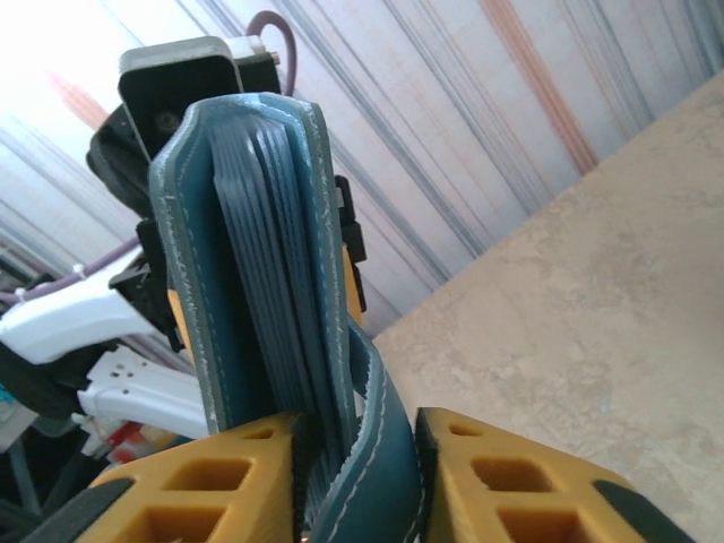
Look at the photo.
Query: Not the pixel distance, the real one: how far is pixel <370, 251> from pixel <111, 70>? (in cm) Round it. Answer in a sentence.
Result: In the real scene, pixel <370, 251> and pixel <111, 70> are separated by 45 cm, point to point.
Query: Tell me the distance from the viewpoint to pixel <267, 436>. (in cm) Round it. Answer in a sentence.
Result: The distance between the lens and pixel <267, 436> is 8 cm.
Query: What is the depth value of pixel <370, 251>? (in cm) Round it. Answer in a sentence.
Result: Pixel <370, 251> has a depth from the camera of 75 cm.
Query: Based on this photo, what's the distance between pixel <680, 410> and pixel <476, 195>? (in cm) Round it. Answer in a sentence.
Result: distance from pixel <680, 410> to pixel <476, 195> is roughly 44 cm
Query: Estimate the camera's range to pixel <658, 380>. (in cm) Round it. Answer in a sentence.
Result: The camera is separated from pixel <658, 380> by 39 cm.
